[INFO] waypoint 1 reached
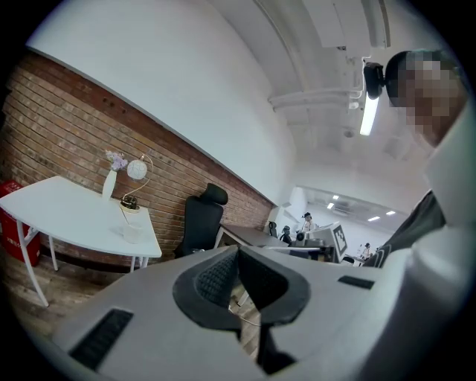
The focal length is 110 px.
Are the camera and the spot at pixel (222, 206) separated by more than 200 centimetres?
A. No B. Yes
A

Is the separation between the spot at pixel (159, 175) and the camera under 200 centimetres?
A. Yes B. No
A

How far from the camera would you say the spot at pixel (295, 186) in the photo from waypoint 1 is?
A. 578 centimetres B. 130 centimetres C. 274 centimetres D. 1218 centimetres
C

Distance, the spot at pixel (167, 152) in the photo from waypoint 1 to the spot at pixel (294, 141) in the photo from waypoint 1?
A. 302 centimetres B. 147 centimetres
A

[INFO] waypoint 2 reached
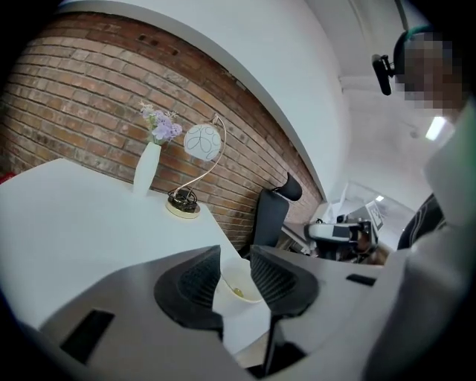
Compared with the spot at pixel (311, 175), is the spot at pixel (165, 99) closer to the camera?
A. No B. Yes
B

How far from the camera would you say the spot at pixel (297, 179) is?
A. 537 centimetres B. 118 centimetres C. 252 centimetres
B

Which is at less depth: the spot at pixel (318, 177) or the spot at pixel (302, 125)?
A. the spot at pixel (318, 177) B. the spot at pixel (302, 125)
B

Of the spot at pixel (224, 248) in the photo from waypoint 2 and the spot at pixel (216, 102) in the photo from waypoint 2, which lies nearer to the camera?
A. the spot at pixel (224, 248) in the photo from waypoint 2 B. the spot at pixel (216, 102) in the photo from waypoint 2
A

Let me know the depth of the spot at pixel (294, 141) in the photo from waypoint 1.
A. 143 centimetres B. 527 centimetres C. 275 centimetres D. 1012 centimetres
C

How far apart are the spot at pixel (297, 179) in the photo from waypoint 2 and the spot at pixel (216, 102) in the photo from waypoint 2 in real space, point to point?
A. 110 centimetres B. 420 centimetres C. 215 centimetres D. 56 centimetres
A

